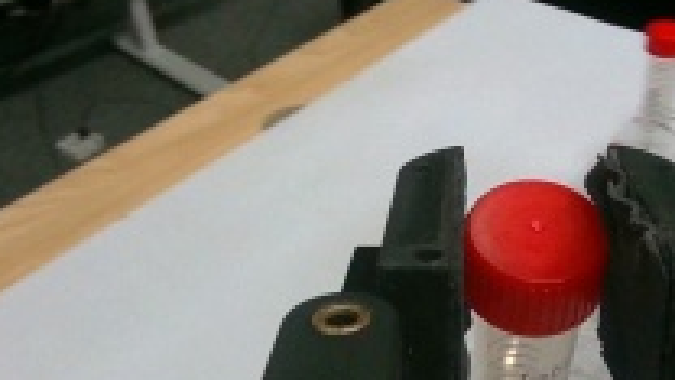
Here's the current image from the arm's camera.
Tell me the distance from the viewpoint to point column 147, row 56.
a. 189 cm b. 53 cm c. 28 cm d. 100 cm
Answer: a. 189 cm
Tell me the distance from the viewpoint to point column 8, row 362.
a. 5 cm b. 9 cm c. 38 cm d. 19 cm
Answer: c. 38 cm
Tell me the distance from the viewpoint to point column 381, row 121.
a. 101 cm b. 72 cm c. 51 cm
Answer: c. 51 cm
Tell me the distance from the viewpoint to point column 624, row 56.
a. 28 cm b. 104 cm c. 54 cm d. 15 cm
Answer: c. 54 cm
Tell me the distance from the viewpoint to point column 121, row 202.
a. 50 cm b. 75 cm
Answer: a. 50 cm
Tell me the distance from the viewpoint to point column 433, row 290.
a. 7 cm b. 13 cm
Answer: a. 7 cm
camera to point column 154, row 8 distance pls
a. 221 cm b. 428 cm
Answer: a. 221 cm
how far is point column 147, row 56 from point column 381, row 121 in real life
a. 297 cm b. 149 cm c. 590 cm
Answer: b. 149 cm
